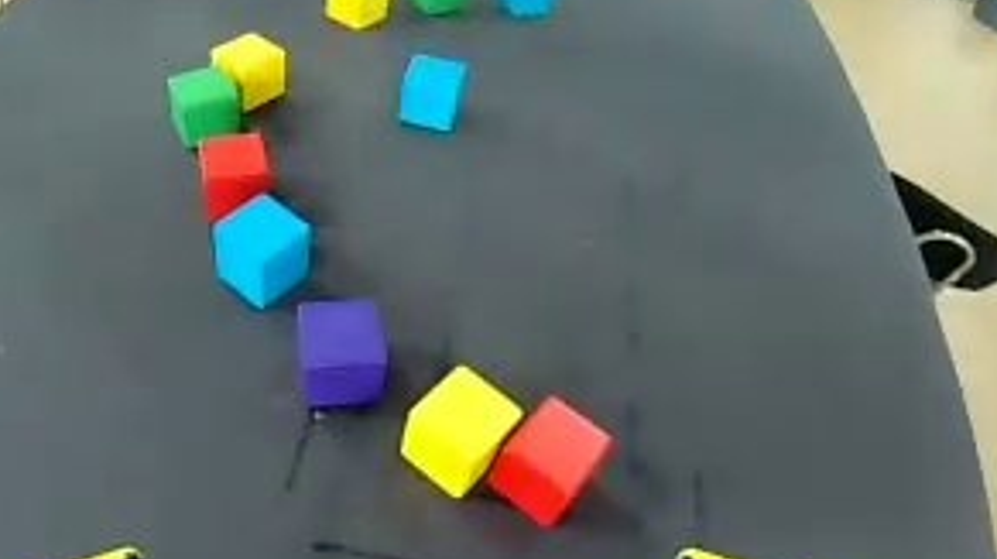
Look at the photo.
In terms of distance to the camera, which is greater: the red cube seen at x=546, y=461 or the blue cube seen at x=258, y=238?
[1] the blue cube
[2] the red cube
1
Before the grasp: does the purple cube seen at x=340, y=330 fit within a 0.6 inches grip aperture?
[1] Yes
[2] No
2
Estimate depth: the purple cube seen at x=340, y=330.
[1] 20 inches
[2] 11 inches
2
For my lab report, what is the width of the red cube seen at x=546, y=461? Roughly is fine.
1 inch
The yellow cube seen at x=464, y=420 — depth?
[1] 17 inches
[2] 6 inches
[3] 3 inches
[4] 10 inches
4
2.5 inches of clearance, enough for the yellow cube seen at x=464, y=420?
[1] No
[2] Yes
2
Across, is the blue cube seen at x=258, y=238 bigger than 2.3 inches?
[1] Yes
[2] No
2
